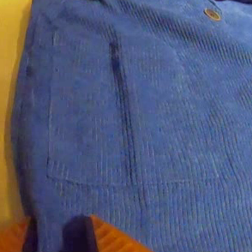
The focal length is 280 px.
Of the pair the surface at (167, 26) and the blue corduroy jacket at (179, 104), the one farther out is the surface at (167, 26).
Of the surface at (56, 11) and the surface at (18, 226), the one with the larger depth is the surface at (56, 11).
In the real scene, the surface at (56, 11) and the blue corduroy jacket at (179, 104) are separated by 13.3 cm, point to point.
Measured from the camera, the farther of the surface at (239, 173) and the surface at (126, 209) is the surface at (239, 173).
